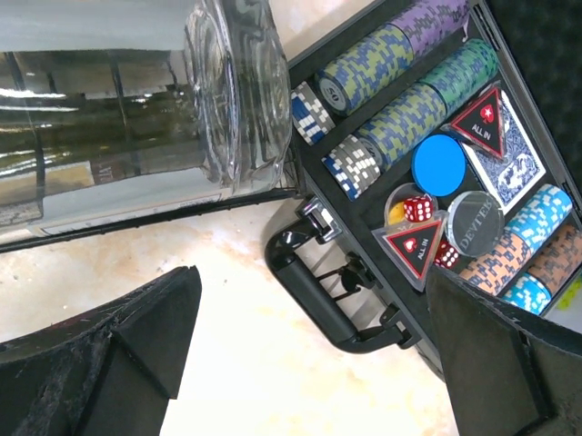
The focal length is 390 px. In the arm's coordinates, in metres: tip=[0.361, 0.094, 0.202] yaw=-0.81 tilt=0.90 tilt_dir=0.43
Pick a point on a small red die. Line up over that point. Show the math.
Small red die: at (417, 204)
Spot straight below the gripper: (226, 238)
Gap right in the picture ≈ 0.137 m
Gap up in the picture ≈ 0.028 m
Picture right, in the arm's axes = (cos(yaw), sin(yaw)) = (cos(-0.81), sin(-0.81)) = (0.689, -0.724)
Picture up, in the arm's axes = (-sin(yaw), cos(yaw)) = (0.724, 0.689)
Move = gap right * picture right + gap up * picture up = 0.137 * (0.689, -0.724) + 0.028 * (0.724, 0.689) = (0.115, -0.080) m
Target = tip + move = (0.361, 0.094) + (0.115, -0.080) = (0.476, 0.014) m
Distance to move = sqrt(0.115^2 + (-0.080)^2) = 0.140 m
Already lined up (within 0.02 m)? 0.140 >= 0.02, so no
